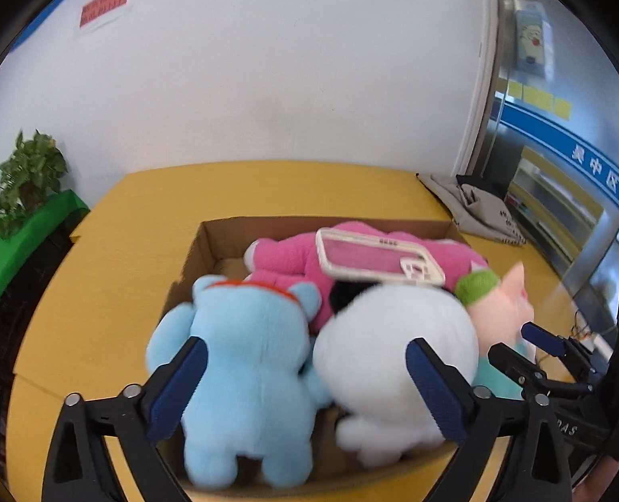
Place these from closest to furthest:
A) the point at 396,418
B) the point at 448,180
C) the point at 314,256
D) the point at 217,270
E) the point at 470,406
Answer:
the point at 470,406
the point at 396,418
the point at 314,256
the point at 217,270
the point at 448,180

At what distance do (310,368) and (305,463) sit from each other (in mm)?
91

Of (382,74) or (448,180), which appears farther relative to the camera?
(448,180)

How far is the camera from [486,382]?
0.187 meters

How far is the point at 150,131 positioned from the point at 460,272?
922 millimetres

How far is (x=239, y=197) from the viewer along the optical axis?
1.879 feet

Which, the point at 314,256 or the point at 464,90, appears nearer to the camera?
the point at 314,256

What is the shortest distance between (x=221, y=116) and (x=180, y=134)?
0.151 m

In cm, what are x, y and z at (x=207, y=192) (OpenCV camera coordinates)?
(-26.3, -15.5, 58.7)

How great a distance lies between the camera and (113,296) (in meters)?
0.310

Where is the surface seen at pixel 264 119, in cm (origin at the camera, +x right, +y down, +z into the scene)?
(-14.0, -41.8, 69.0)

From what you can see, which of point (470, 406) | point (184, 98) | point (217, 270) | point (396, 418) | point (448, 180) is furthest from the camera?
point (448, 180)

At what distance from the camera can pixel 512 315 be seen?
193 mm

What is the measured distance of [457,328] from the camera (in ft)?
0.536

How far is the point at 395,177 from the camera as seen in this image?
775 mm

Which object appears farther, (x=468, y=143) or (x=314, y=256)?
(x=468, y=143)

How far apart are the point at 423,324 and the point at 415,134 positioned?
0.824 metres

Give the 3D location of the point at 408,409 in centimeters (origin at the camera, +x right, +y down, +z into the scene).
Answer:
(7.3, 11.4, 14.2)

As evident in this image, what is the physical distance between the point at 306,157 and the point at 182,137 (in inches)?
16.85

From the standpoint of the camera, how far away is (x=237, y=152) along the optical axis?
75.2 centimetres

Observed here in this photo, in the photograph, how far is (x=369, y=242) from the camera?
0.281 metres

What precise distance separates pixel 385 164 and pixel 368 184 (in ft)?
0.711

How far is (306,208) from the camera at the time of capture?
1.806 ft
